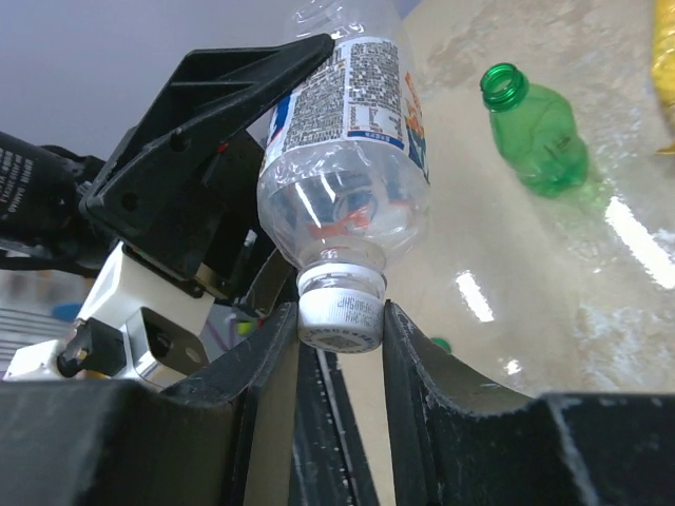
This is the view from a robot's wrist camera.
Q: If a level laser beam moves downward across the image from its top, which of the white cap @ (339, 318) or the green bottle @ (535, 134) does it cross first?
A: the green bottle
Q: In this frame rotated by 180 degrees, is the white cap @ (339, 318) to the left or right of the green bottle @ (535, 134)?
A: right
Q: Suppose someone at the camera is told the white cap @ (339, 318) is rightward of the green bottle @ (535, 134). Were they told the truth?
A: no
